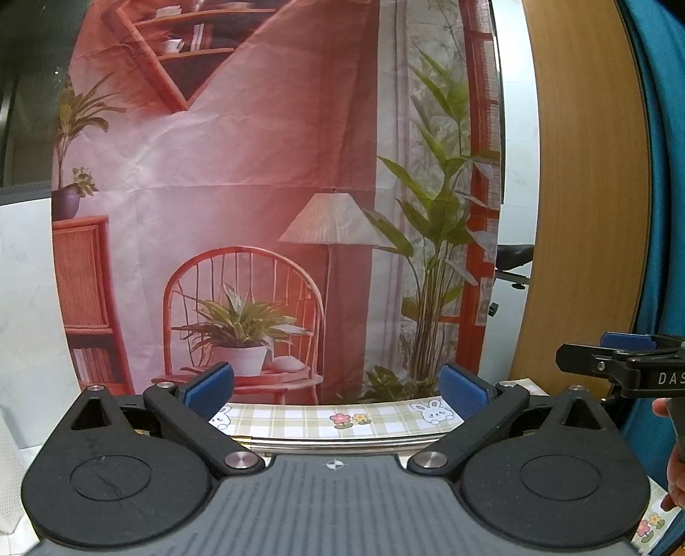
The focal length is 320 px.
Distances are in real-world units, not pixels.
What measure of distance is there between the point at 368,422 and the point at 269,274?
15.82 inches

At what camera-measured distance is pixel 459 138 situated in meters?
0.778

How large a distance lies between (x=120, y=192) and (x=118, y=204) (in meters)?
0.029

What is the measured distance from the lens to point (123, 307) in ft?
2.195

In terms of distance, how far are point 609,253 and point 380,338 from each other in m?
0.643

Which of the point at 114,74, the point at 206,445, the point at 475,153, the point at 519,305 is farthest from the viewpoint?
the point at 519,305

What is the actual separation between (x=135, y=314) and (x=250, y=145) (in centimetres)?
50.0

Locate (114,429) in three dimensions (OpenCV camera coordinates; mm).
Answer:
(-55, 36, 57)

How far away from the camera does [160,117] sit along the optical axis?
602 mm

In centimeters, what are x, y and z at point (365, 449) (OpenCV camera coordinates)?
(4.0, 29.5, 49.8)

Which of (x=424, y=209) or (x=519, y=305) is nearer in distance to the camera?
(x=424, y=209)

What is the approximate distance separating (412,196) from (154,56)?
0.767m

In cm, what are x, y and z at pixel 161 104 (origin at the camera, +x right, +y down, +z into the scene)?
(-42.5, -41.7, 59.5)

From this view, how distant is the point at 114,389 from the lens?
2.279ft

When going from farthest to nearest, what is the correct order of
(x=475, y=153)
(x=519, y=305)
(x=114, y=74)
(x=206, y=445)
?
(x=519, y=305)
(x=475, y=153)
(x=114, y=74)
(x=206, y=445)

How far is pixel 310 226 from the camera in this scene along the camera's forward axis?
743 mm

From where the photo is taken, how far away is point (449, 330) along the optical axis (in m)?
0.886

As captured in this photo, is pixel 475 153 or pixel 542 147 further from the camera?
pixel 475 153

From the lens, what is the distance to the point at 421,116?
743 mm

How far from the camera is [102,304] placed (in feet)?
2.128

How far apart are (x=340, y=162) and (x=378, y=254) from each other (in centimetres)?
24.4

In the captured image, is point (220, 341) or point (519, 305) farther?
point (519, 305)

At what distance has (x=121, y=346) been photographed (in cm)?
68.4
